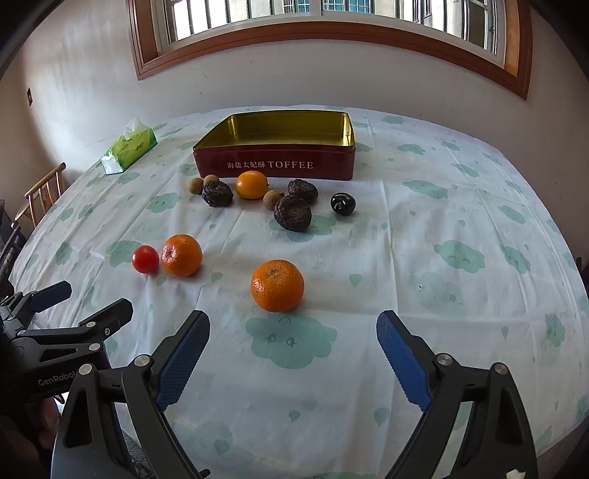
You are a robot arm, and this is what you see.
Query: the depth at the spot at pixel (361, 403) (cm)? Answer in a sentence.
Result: Along the camera's viewing axis, the spot at pixel (361, 403) is 12.8 centimeters out.
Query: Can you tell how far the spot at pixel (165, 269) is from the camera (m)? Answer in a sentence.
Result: The spot at pixel (165, 269) is at a depth of 0.191 meters.
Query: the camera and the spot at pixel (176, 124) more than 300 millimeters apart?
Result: Yes.
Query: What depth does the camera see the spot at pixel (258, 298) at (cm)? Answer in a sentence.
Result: The spot at pixel (258, 298) sits 16.5 centimeters from the camera.
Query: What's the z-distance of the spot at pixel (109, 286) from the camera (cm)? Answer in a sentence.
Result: Relative to the camera, the spot at pixel (109, 286) sits at a depth of 20.0 centimeters.
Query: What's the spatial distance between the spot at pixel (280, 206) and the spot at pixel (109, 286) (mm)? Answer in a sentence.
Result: Going straight from the spot at pixel (280, 206) to the spot at pixel (109, 286) covers 224 millimeters.
